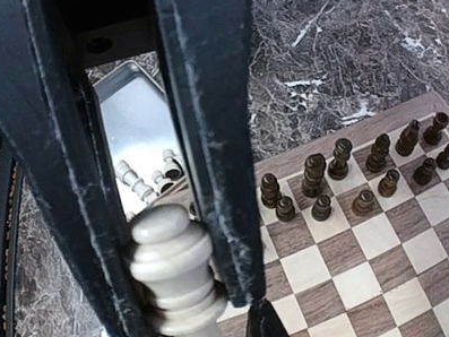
Query: How far must the arm move sideways so the gripper is aligned with the chessboard at <430, 292>, in centimetres?
Result: Right by 16.1 cm
Query: In the approach direction, what's the distance between the fingertips and the chessboard at <430, 292>, in centimetres?
Result: 10.0 cm
